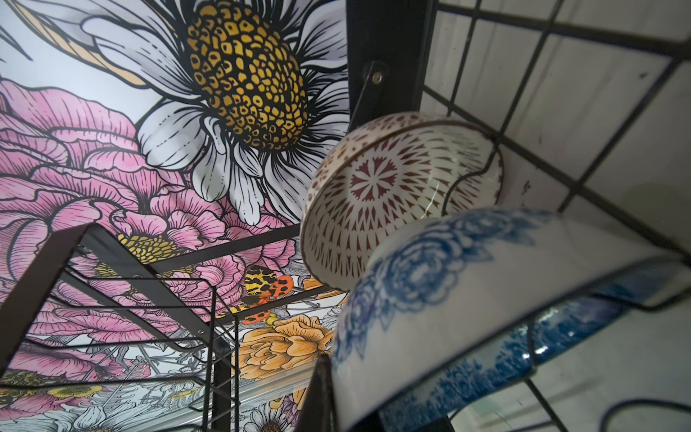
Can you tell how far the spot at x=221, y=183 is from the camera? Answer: 23.6 centimeters
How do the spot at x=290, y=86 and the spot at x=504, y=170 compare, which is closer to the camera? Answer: the spot at x=504, y=170
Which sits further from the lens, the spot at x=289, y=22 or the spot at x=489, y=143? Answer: the spot at x=289, y=22
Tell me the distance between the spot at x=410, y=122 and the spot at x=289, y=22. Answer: 13.8 centimeters
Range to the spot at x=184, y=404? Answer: 57.6 centimeters
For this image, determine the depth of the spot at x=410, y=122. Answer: 9.6 centimeters
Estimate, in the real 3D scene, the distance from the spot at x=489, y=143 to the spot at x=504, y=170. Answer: 1.4 centimeters
